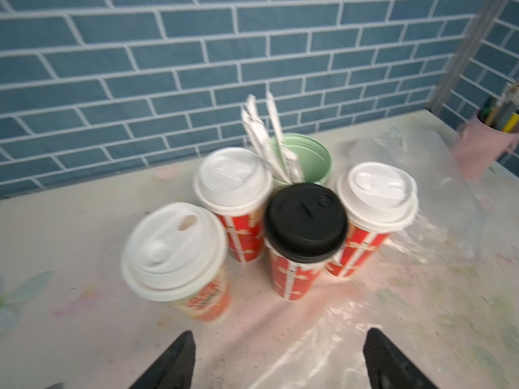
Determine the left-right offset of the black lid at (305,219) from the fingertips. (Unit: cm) 2.5 centimeters to the right
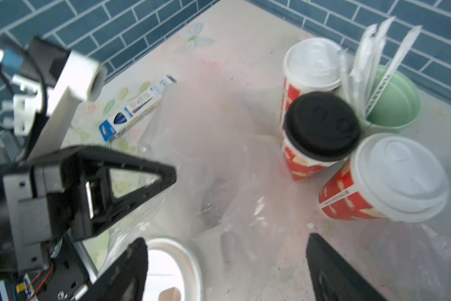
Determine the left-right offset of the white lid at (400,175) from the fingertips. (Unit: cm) 19.0 centimeters to the right
